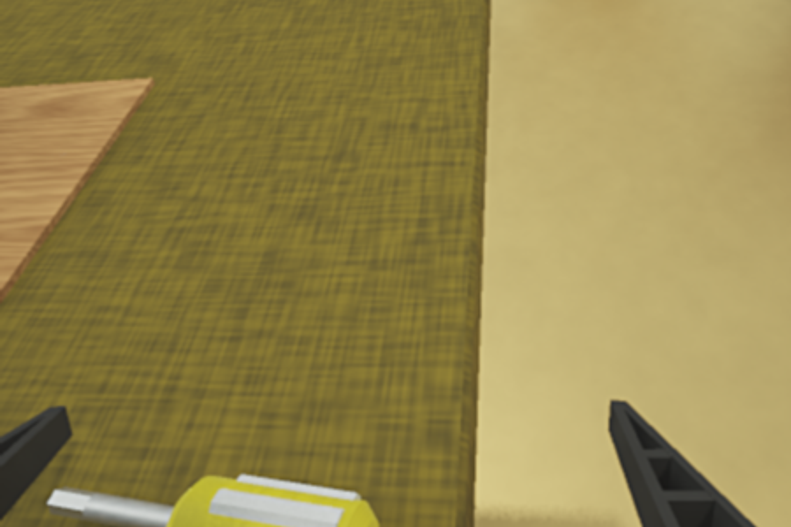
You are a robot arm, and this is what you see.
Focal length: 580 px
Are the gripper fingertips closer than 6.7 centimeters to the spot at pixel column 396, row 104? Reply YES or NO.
NO.
